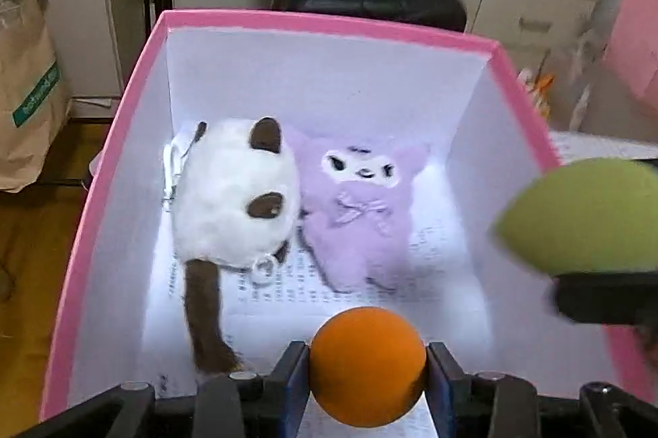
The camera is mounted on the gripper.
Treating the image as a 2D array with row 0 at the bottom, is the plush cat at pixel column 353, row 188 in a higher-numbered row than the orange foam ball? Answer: Yes
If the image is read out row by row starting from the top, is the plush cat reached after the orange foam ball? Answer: No
